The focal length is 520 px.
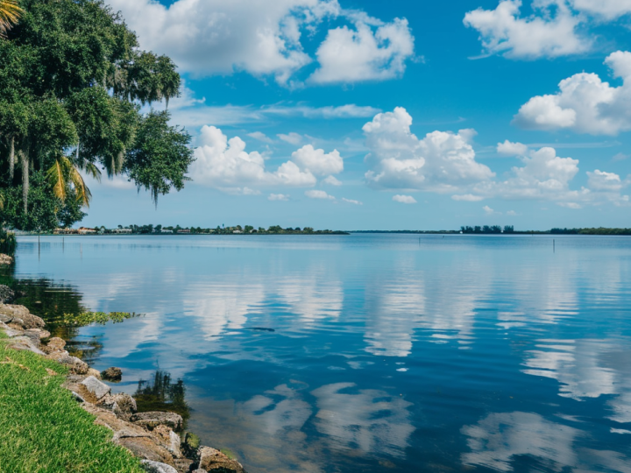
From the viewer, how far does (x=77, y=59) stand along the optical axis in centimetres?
2035

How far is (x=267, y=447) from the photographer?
968 cm

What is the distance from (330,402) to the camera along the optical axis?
40.3 ft

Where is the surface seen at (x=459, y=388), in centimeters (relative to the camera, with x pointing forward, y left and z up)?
(1356, -360, -382)

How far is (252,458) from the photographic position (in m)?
9.17

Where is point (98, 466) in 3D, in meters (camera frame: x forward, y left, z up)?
(5.93, 2.50, -2.64)

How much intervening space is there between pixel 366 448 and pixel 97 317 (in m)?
16.4

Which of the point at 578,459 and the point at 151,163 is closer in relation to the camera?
the point at 578,459

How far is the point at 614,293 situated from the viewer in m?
34.5

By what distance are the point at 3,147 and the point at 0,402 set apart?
20.6m

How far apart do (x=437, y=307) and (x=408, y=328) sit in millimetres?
6435

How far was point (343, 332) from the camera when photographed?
20747mm

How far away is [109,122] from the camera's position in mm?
20984

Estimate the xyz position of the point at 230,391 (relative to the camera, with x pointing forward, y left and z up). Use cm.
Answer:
(1297, 213, -383)

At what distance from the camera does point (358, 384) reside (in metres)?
13.7

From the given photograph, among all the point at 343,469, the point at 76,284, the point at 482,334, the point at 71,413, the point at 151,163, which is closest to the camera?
the point at 71,413

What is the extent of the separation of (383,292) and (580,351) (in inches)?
657

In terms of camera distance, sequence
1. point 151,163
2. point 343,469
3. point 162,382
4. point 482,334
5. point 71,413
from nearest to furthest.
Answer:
point 71,413, point 343,469, point 162,382, point 482,334, point 151,163

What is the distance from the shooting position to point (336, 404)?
39.9ft

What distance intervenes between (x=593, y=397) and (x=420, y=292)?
2048cm

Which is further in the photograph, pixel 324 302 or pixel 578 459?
pixel 324 302

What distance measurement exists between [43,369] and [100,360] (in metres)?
6.12

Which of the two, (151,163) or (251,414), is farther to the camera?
(151,163)
